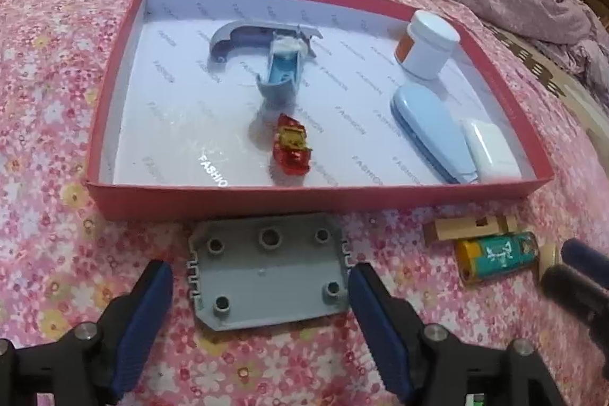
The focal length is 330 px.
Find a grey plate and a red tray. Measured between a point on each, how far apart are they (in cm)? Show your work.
Grey plate: pixel (272, 276), depth ≈ 12.7 cm
Red tray: pixel (314, 199), depth ≈ 12.7 cm
Offset in the image plane ≈ 3.5 cm
Depth offset = 12.7 − 12.7 = 0.0 cm
Total distance = √(offset in the image plane² + depth offset²) = √(3.5² + 0.0²) = 3.5 cm
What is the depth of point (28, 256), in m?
0.12
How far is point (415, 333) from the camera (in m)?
0.07
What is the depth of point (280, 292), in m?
0.12
